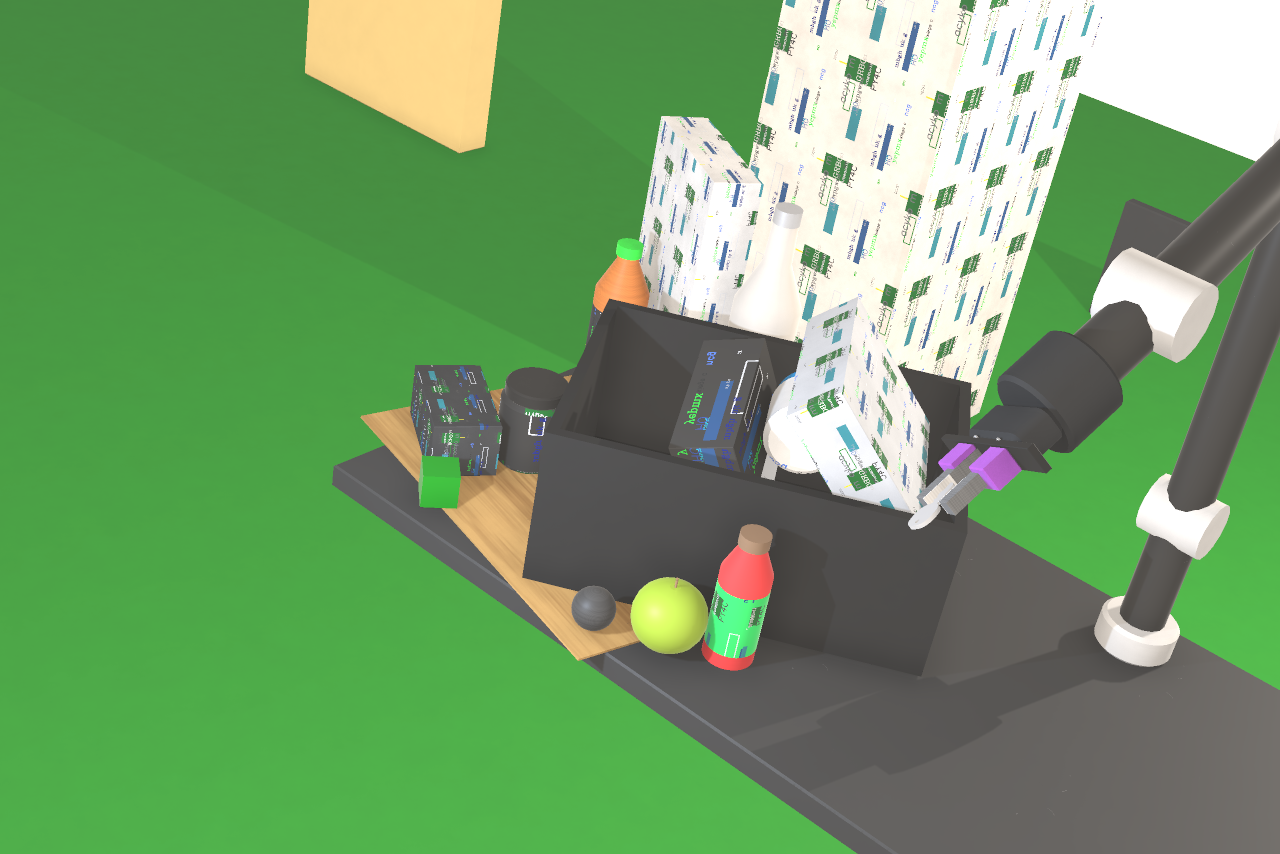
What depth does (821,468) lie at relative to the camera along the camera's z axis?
60.51 inches

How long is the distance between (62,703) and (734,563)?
1.48 m

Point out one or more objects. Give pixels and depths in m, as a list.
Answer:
- box (456, 417): 1.745 m

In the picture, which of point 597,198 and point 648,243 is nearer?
point 648,243

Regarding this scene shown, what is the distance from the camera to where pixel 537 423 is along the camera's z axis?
5.742 feet

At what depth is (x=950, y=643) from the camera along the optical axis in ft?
5.43

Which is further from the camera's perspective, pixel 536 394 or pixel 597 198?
pixel 597 198

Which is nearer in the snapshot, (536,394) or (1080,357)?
(1080,357)

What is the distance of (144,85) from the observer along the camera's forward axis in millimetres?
4753

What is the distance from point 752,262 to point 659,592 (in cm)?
198.9

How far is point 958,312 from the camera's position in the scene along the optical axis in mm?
3513

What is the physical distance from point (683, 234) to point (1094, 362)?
76.7cm

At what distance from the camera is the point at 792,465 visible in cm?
167.5

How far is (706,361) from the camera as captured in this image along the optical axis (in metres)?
1.72

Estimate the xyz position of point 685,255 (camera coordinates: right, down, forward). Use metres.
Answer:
(0.051, -0.190, 1.837)

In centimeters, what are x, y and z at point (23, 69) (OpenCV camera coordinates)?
(-175.4, -101.7, 470.9)

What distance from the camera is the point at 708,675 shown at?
1551 mm

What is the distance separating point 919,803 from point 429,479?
587mm
